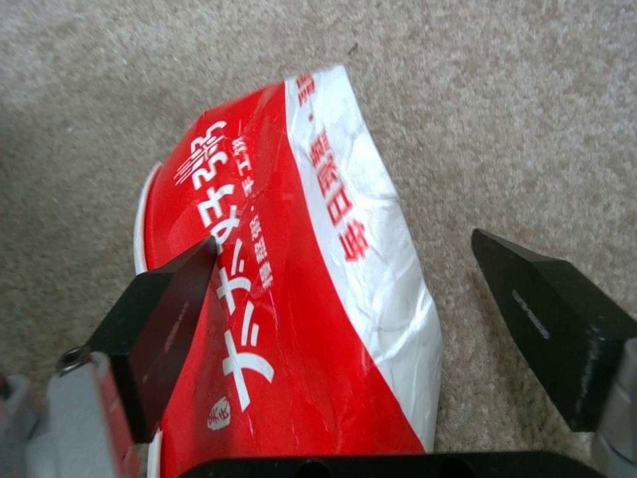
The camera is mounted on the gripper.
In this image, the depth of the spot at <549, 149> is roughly 15.5 centimeters.
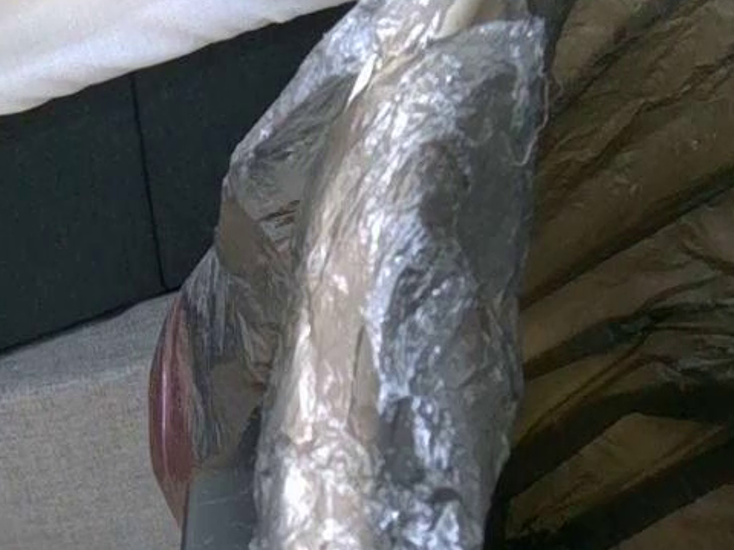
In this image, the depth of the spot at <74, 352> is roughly 47.0 centimeters.
